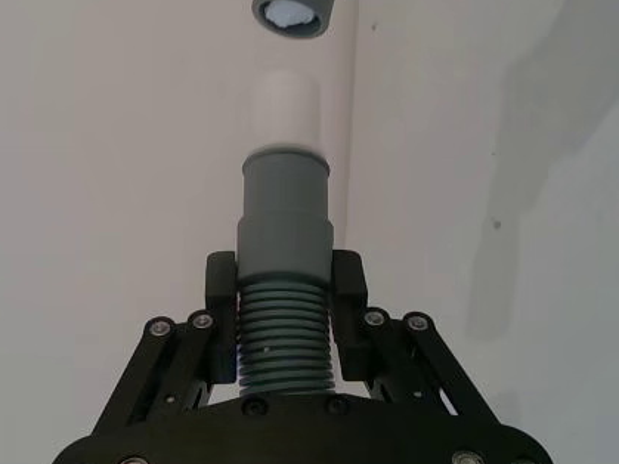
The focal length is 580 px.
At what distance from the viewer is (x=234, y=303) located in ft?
0.512

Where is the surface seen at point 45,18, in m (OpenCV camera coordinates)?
(-0.235, -0.190, 0.490)

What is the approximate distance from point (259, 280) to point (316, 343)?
0.89 inches

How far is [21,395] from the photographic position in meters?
0.434

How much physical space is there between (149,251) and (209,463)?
0.402 m

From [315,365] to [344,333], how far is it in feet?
0.037

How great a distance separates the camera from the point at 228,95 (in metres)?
0.540

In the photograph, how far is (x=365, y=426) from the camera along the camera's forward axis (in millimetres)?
112

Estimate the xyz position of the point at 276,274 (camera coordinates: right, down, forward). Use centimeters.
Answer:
(-0.9, 1.1, 15.8)

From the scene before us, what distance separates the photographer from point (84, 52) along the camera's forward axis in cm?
49.5

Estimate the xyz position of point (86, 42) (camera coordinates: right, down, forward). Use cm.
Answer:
(-19.9, -17.0, 49.7)

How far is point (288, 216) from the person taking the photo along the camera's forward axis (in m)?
0.163

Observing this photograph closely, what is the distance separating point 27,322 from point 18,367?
0.034 m

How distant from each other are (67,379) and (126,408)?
1.198ft

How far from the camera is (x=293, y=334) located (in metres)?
0.153

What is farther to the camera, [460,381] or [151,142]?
[151,142]

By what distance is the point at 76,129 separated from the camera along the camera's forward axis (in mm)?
481

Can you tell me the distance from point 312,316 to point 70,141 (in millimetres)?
395

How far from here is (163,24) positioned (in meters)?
0.530

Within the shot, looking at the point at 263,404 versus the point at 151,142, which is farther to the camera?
the point at 151,142
